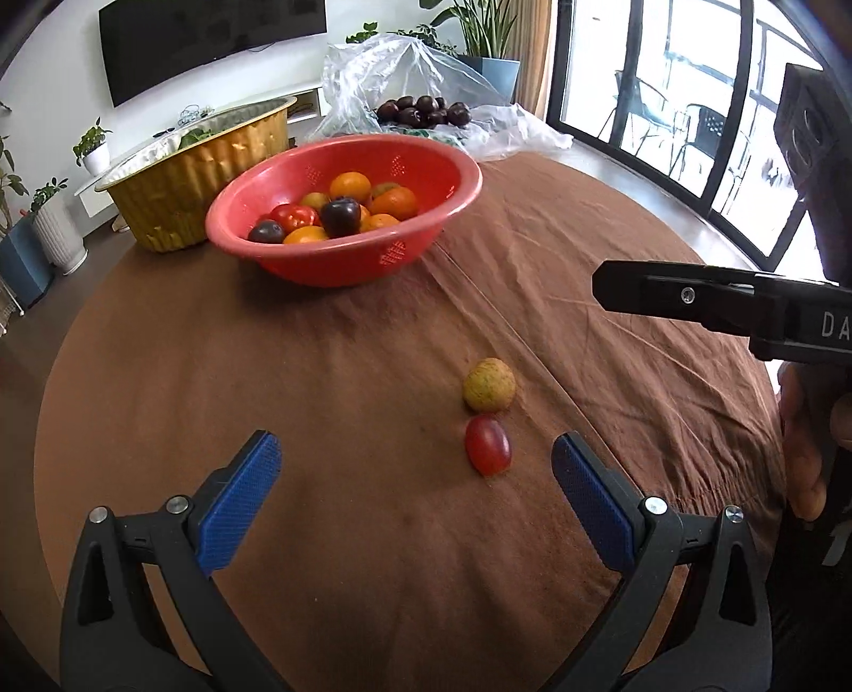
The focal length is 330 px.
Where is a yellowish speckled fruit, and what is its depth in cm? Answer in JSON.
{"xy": [489, 387], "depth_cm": 14.1}
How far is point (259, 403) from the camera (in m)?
0.160
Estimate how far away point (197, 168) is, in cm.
20.1
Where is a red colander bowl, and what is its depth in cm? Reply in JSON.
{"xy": [445, 179], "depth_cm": 23.2}
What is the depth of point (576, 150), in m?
1.822
